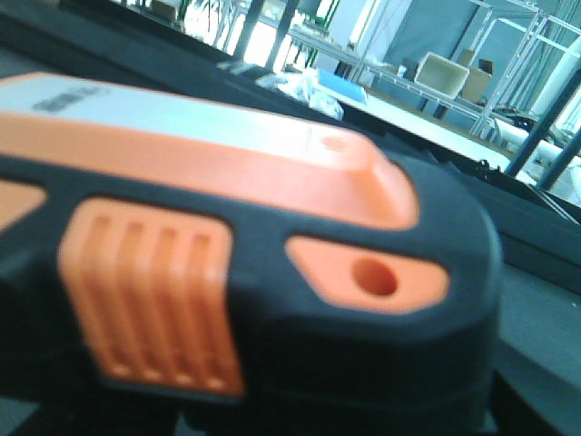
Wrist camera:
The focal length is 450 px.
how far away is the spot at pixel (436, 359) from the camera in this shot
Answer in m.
0.070
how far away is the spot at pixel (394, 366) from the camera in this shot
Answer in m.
0.070
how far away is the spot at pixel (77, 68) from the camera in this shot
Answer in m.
0.626
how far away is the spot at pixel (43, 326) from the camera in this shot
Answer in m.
0.061
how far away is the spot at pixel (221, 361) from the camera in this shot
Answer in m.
0.075
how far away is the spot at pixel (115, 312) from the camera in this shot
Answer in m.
0.061
